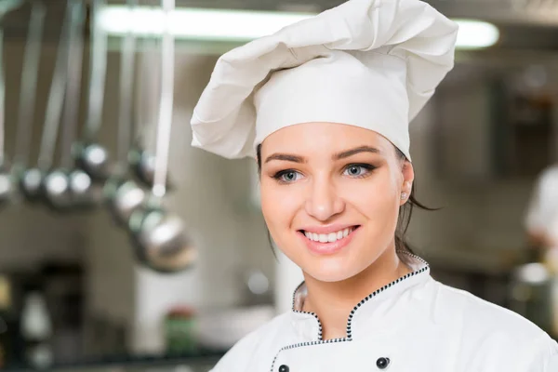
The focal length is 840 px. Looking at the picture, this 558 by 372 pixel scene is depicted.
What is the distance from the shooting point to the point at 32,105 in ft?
15.8

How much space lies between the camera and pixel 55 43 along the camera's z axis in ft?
8.74

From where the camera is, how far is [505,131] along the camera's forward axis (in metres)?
4.63

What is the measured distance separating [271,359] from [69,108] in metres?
1.42

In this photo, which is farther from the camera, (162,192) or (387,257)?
(162,192)

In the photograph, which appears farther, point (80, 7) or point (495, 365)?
point (80, 7)

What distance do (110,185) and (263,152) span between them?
107cm

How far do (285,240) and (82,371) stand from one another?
1.32 metres

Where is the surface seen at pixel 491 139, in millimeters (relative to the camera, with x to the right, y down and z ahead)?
(1194, -259, 4734)

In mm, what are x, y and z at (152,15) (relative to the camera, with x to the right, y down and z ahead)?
(-350, -473, 2338)

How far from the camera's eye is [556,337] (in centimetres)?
251

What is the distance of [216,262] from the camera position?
3789mm

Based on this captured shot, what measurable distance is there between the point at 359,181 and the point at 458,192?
4382mm

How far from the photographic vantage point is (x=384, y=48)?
1.15m

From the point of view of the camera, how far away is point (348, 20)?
1056 millimetres

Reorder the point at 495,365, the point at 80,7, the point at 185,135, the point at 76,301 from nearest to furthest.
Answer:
1. the point at 495,365
2. the point at 80,7
3. the point at 185,135
4. the point at 76,301

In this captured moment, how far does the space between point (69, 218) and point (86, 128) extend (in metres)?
3.15

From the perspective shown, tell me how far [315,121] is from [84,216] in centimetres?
430

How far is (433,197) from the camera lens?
5.29m

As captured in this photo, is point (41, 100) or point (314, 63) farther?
point (41, 100)

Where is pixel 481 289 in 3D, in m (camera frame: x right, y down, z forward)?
(1.10, 0.56, 4.59)

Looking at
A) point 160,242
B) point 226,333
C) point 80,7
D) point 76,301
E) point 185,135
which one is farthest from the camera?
point 76,301

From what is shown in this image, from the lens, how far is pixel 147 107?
327 cm
